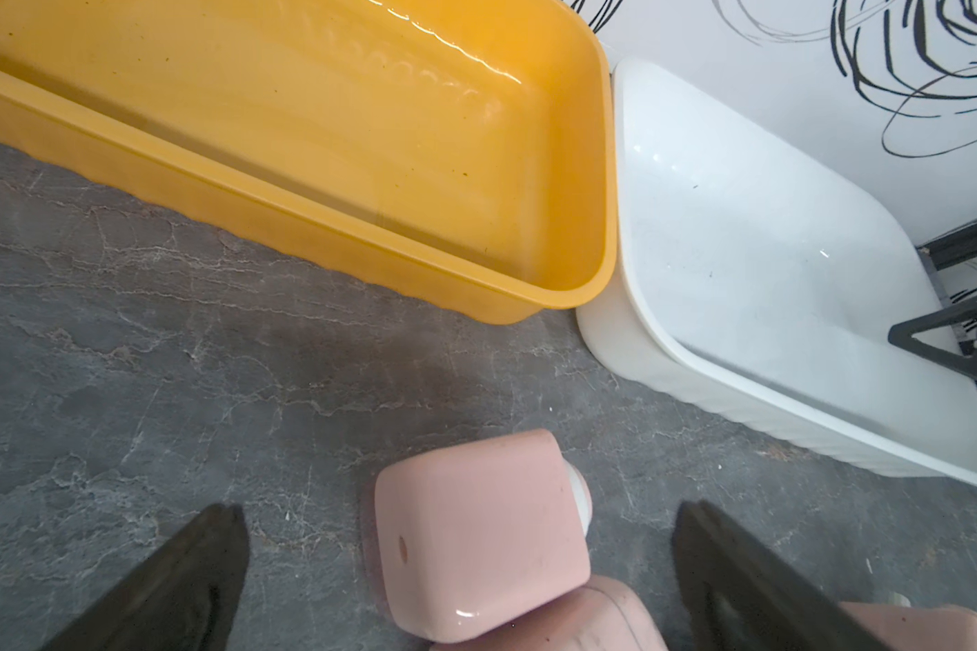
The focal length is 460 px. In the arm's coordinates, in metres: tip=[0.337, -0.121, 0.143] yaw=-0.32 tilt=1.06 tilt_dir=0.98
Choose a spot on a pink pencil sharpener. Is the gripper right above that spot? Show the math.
Pink pencil sharpener: pixel (472, 548)
Spot straight below the gripper: (321, 533)
Gap right in the image ≈ 0.034 m
Gap up in the image ≈ -0.006 m
Image right, in the arm's axes = (cos(yaw), sin(yaw)) = (cos(-0.32), sin(-0.32)) = (0.949, -0.315)
Image up, in the arm's axes = (-sin(yaw), cos(yaw)) = (0.315, 0.949)
Move = gap right * image right + gap up * image up = 0.034 * (0.949, -0.315) + (-0.006) * (0.315, 0.949) = (0.030, -0.016) m
New position = tip + move = (0.337, -0.121) + (0.030, -0.016) = (0.367, -0.137) m
Distance to move = sqrt(0.030^2 + (-0.016)^2) = 0.034 m
Lined up (within 0.02 m)? 0.034 >= 0.02, so no
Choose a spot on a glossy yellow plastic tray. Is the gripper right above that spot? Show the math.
Glossy yellow plastic tray: pixel (244, 56)
Spot straight below the gripper: (321, 533)
Gap right in the image ≈ -0.084 m
Gap up in the image ≈ 0.243 m
Image right, in the arm's axes = (cos(yaw), sin(yaw)) = (cos(-0.32), sin(-0.32)) = (0.949, -0.315)
Image up, in the arm's axes = (-sin(yaw), cos(yaw)) = (0.315, 0.949)
Move = gap right * image right + gap up * image up = -0.084 * (0.949, -0.315) + 0.243 * (0.315, 0.949) = (-0.003, 0.257) m
New position = tip + move = (0.337, -0.121) + (-0.003, 0.257) = (0.334, 0.136) m
Distance to move = sqrt((-0.003)^2 + 0.257^2) = 0.257 m
Lined up (within 0.02 m)? 0.257 >= 0.02, so no
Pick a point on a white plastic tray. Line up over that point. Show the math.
White plastic tray: pixel (731, 241)
Spot straight below the gripper: (321, 533)
Gap right in the image ≈ 0.342 m
Gap up in the image ≈ 0.224 m
Image right, in the arm's axes = (cos(yaw), sin(yaw)) = (cos(-0.32), sin(-0.32)) = (0.949, -0.315)
Image up, in the arm's axes = (-sin(yaw), cos(yaw)) = (0.315, 0.949)
Move = gap right * image right + gap up * image up = 0.342 * (0.949, -0.315) + 0.224 * (0.315, 0.949) = (0.395, 0.105) m
New position = tip + move = (0.337, -0.121) + (0.395, 0.105) = (0.732, -0.016) m
Distance to move = sqrt(0.395^2 + 0.105^2) = 0.409 m
Lined up to begin with (within 0.02 m)? 0.409 >= 0.02, so no
